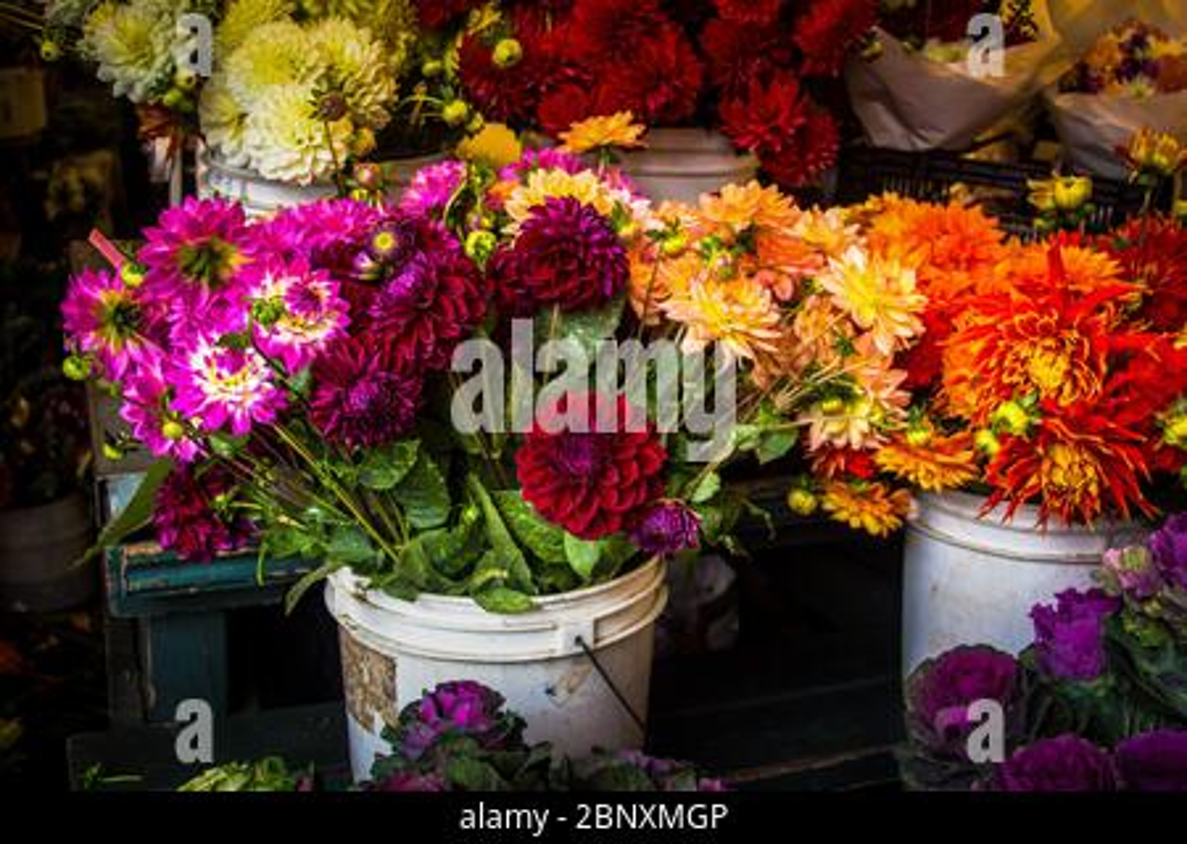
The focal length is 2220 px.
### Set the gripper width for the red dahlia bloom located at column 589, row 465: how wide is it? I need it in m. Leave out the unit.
0.12

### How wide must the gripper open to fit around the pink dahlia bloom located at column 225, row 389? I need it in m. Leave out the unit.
0.10

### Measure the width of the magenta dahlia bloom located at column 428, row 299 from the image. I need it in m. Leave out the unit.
0.12

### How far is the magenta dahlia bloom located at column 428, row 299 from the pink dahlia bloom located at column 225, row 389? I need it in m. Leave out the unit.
0.20

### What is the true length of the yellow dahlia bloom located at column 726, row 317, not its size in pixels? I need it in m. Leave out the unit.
0.11

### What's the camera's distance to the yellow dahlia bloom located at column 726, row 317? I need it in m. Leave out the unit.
2.04

